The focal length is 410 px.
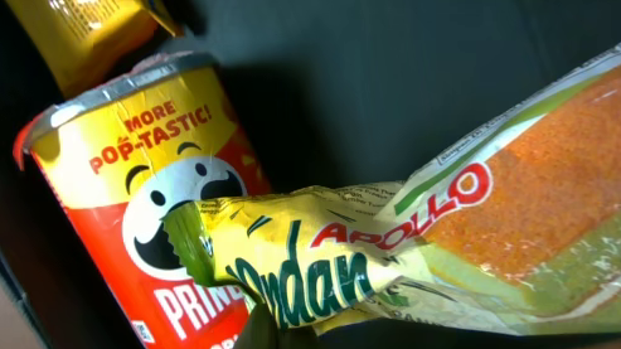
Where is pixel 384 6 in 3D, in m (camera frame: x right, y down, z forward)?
(0.027, -0.061, 0.154)

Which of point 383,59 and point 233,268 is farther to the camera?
point 383,59

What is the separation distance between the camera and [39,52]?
14.9 centimetres

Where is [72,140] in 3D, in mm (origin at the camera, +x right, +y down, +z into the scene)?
(-65, -9, 105)

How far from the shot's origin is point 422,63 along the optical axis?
0.158 meters

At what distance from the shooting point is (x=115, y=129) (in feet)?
0.346

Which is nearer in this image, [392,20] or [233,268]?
[233,268]

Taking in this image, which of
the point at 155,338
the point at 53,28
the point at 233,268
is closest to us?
the point at 233,268

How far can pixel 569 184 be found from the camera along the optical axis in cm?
7.0

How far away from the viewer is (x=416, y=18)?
0.505ft

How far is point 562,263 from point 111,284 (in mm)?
116

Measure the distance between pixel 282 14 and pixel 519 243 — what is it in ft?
0.400

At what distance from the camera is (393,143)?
166 mm

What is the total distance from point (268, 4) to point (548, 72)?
0.104m

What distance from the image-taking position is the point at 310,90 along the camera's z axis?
0.164 m

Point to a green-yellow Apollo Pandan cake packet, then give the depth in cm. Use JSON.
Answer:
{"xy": [464, 250], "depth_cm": 7.3}

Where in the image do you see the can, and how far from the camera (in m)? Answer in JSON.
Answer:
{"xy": [144, 232], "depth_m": 0.111}

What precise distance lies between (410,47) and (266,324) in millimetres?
117

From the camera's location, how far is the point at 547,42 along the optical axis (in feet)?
0.497
